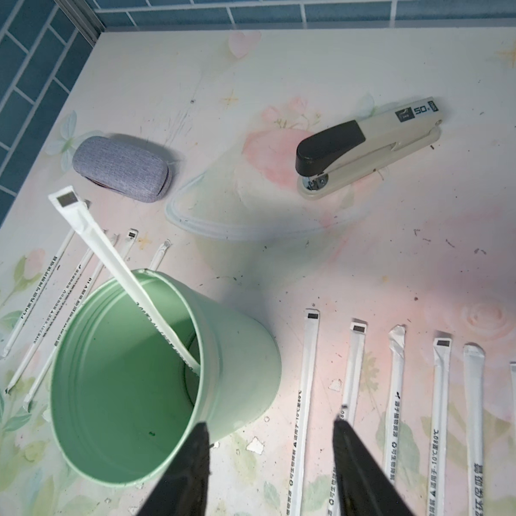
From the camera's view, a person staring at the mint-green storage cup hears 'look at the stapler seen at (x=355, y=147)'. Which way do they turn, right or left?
right
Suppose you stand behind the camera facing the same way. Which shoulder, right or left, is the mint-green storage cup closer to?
left
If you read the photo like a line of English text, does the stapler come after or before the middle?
after
